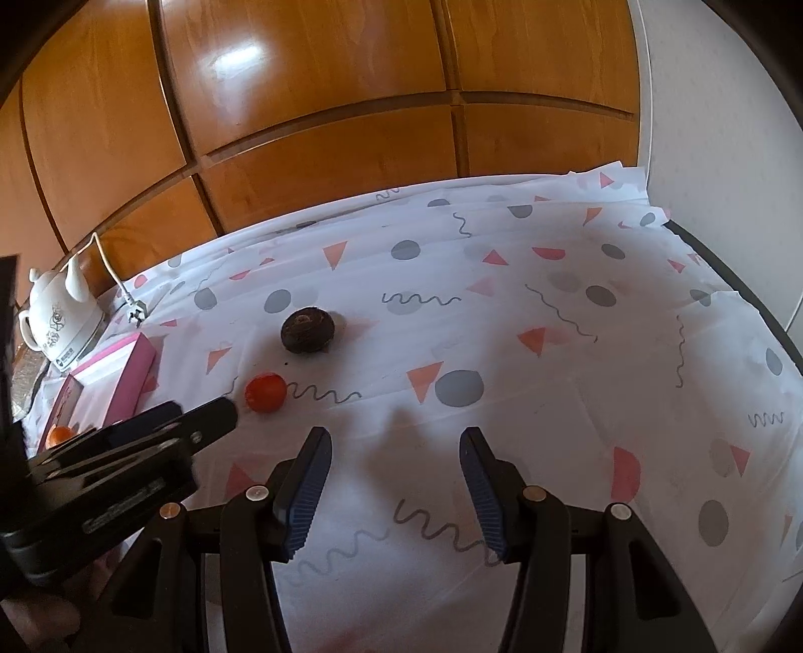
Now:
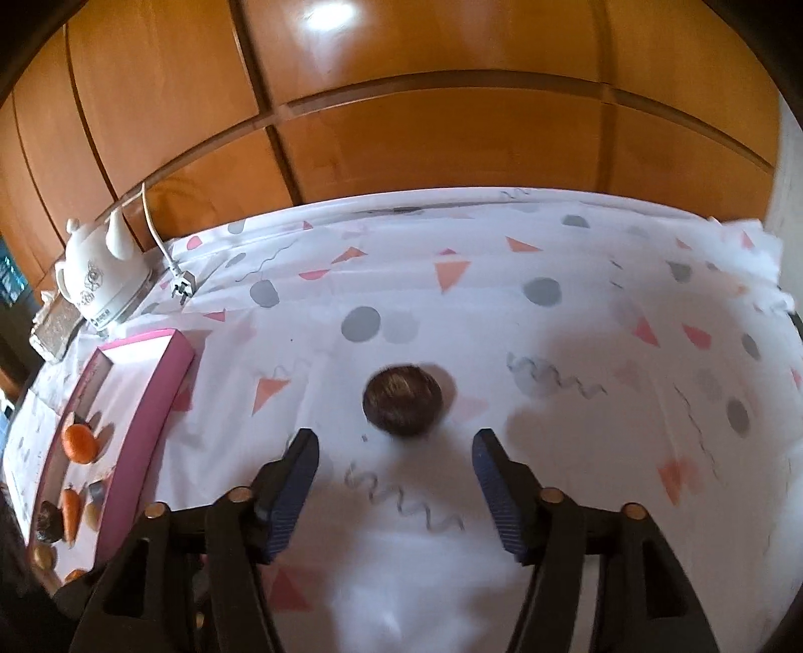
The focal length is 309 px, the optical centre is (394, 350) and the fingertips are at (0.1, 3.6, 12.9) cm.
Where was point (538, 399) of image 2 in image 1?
[406, 314]
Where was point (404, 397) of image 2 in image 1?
[306, 323]
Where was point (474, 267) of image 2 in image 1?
[353, 245]
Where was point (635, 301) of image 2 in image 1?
[485, 241]
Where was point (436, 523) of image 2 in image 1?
[342, 399]
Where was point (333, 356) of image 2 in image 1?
[260, 325]
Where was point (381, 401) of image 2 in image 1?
[292, 331]
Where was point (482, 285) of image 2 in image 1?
[361, 257]
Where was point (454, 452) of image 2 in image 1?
[348, 357]
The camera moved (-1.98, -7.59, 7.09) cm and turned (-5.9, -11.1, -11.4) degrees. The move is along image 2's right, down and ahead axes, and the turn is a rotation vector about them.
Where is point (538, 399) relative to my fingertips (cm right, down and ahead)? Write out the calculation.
In image 1: (406, 314)
Lens distortion: small
With the camera's turn undone = (406, 314) rotated by (5.9, 11.1, 11.4) degrees = (478, 289)
Parallax in y = 289 - 399 = -110 px
Pixels from centre = 289 - 350 = -61 px
Depth = (focal length * move down - pixels from centre * move ahead) / parallax = (309 * (-7.59) - (-61) * 7.09) / (-110) = (-2345.31 - (-432.49)) / (-110) = -1912.82 / (-110) = 17.4 cm
Right of the camera ~ 8.8 cm
Down from the camera ~ 3.0 cm
From the fingertips = (right, down, depth) - fingertips = (8.8, 3.0, 17.4) - (0.1, 3.6, 12.9) = (8.7, -0.6, 4.5) cm
Would closing now pinch that exact spot? no
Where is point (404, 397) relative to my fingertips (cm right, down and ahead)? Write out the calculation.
In image 1: (306, 323)
Lens distortion: small
With the camera's turn undone = (306, 323) rotated by (5.9, 11.1, 11.4) degrees = (377, 281)
Parallax in y = 281 - 397 = -116 px
Pixels from centre = 281 - 350 = -69 px
Depth = (focal length * move down - pixels from centre * move ahead) / parallax = (309 * (-7.59) - (-69) * 7.09) / (-116) = (-2345.31 - (-489.21)) / (-116) = -1856.1 / (-116) = 16.0 cm
Right of the camera = (x - centre x) * depth / focal length = (404 - 394) * 16.0 / 309 = 0.5 cm
Down from the camera = (y - centre y) * depth / focal length = (397 - 350) * 16.0 / 309 = 2.4 cm
From the fingertips = (right, down, depth) - fingertips = (0.5, 2.4, 16.0) - (0.1, 3.6, 12.9) = (0.4, -1.2, 3.1) cm
Would closing now pinch that exact spot? no
